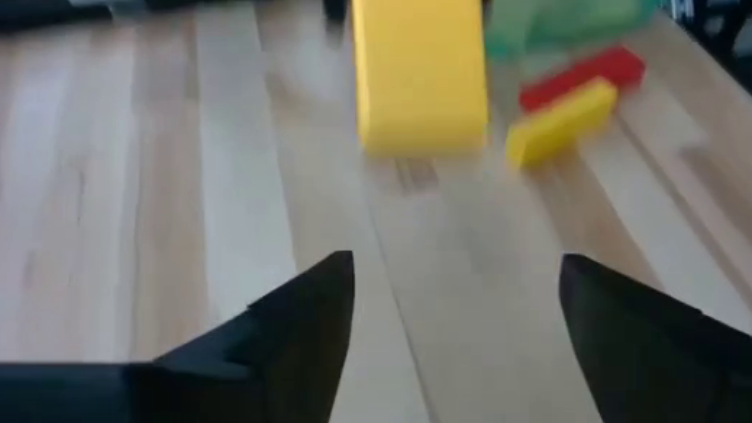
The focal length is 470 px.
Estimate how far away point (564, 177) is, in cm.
27.9
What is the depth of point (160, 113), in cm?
30.2
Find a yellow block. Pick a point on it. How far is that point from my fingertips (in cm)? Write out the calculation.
Where the fingertips would meet: at (460, 273), depth ≈ 11.0 cm
Yellow block: at (420, 78), depth ≈ 10.6 cm
Ahead = object depth - fingertip depth = 10.6 - 11.0 = -0.4 cm
Right of the fingertips ≈ -0.9 cm
Down from the fingertips ≈ -4.4 cm
Distance = √(ahead² + right² + down²) = √((-0.4)² + (-0.9)² + (-4.4)²) = 4.5 cm
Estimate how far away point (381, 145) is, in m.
0.106
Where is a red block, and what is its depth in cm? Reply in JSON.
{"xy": [613, 64], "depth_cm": 32.0}
